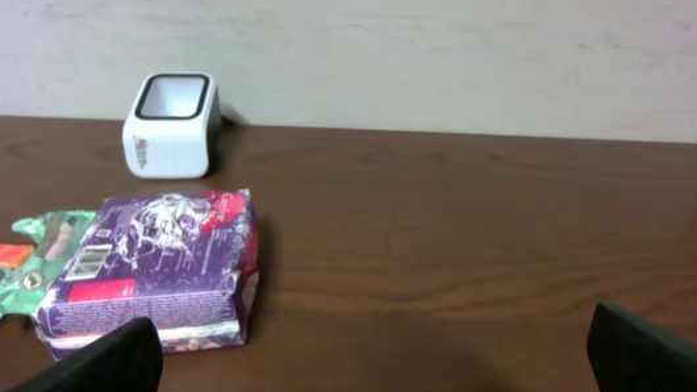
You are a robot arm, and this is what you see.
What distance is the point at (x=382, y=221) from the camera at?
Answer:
17 in
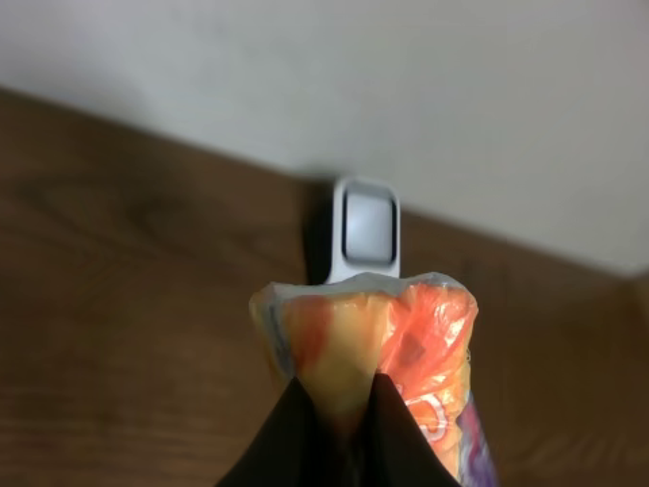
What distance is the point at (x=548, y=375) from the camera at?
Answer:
25 in
